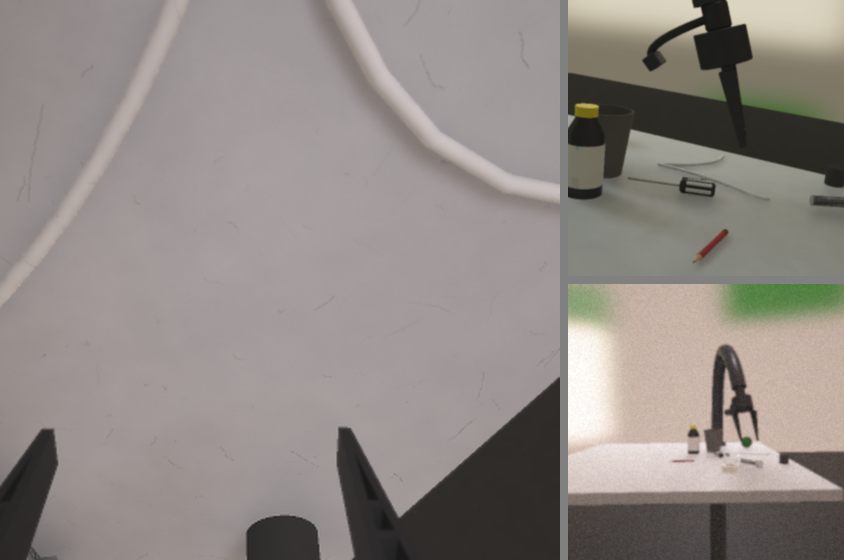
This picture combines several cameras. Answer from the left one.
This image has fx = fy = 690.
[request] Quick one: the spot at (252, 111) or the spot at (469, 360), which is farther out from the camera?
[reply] the spot at (469, 360)
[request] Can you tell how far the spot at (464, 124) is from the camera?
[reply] 19.2 cm
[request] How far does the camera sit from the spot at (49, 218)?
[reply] 20.3 cm
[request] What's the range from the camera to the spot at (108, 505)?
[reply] 31.1 cm
